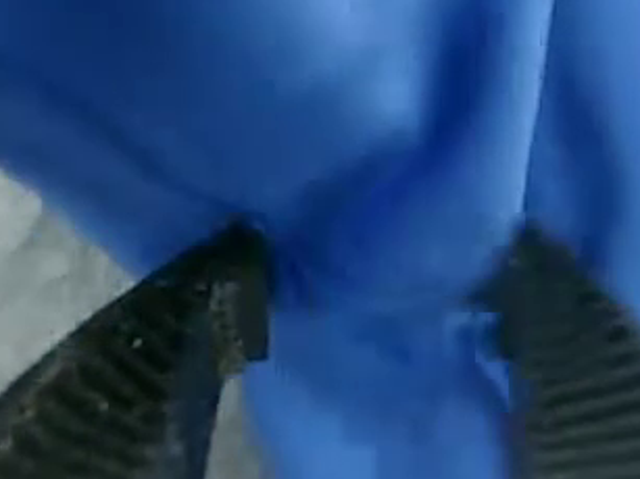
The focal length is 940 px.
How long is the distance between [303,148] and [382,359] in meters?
0.037

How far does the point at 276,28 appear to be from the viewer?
135 mm

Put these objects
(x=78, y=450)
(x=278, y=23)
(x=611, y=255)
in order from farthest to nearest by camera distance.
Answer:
1. (x=611, y=255)
2. (x=278, y=23)
3. (x=78, y=450)

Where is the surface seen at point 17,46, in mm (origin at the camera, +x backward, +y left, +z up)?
(-148, 48, 31)

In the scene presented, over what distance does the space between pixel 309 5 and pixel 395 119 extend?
0.021 metres

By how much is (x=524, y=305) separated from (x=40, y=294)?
97 millimetres

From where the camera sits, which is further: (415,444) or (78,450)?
(415,444)

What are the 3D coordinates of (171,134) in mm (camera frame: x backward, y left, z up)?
(-148, 23, 16)

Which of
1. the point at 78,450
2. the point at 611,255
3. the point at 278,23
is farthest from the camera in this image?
the point at 611,255

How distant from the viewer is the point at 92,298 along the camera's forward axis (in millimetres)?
179

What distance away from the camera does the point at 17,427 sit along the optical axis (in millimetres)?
97

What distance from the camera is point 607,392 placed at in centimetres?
10.1

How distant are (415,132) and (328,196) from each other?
0.017 m

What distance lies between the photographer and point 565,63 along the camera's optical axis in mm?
167

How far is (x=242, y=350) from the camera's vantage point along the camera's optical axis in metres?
0.129

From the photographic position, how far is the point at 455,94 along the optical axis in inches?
5.57

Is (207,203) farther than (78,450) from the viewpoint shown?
Yes

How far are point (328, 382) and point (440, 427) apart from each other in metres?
0.019

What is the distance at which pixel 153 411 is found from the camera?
10.2 cm

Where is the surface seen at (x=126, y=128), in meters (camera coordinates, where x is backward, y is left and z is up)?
(-0.150, 0.031, 0.018)

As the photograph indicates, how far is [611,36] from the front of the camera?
0.551ft

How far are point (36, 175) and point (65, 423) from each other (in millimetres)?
74

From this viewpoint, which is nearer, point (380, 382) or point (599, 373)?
point (599, 373)
